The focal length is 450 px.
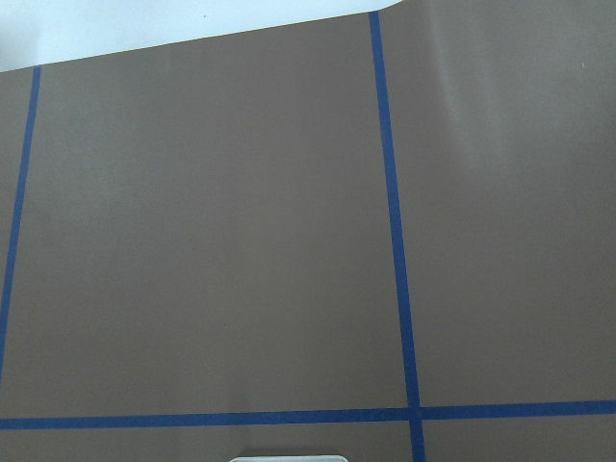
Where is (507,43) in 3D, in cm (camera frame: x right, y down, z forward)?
(19.7, -18.8, 44.1)

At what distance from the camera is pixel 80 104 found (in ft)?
1.678

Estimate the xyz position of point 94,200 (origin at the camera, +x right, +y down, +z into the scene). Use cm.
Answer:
(-22.7, -3.5, 47.5)

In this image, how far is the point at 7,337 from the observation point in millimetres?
451

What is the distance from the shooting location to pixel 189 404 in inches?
15.87

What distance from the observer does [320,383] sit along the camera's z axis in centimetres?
38.9

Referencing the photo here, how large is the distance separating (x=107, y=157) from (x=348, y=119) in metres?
0.264

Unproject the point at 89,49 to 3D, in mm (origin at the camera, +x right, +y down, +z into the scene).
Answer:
(-275, -231, 560)

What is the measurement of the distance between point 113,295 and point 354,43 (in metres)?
0.356

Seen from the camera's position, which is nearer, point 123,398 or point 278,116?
point 123,398

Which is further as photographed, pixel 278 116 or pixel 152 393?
pixel 278 116

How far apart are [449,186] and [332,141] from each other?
0.122m

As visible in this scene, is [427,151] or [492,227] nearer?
[492,227]

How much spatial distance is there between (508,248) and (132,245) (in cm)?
35.9

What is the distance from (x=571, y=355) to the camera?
0.361 meters

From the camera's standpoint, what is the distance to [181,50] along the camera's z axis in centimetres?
50.7

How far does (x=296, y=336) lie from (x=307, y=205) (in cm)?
12.4

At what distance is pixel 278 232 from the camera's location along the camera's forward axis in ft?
1.415

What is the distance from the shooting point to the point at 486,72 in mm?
437

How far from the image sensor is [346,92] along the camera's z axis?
458 mm

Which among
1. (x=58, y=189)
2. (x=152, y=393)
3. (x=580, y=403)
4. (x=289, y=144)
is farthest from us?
(x=58, y=189)

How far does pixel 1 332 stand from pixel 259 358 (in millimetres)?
273

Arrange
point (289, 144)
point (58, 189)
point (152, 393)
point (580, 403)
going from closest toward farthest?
point (580, 403)
point (152, 393)
point (289, 144)
point (58, 189)
